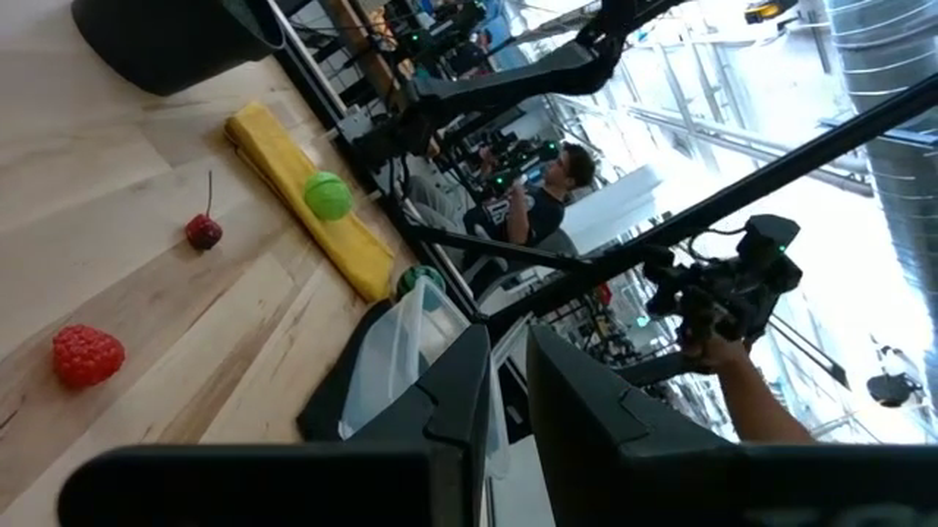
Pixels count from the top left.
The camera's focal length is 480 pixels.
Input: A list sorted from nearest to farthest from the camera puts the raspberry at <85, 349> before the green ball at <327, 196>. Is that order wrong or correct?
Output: Correct.
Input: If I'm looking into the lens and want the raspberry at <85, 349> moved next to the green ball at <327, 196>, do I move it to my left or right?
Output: Left.
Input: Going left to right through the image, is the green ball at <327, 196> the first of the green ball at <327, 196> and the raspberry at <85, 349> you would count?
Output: No.
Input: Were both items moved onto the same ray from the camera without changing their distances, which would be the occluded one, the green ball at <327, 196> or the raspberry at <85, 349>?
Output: The green ball.
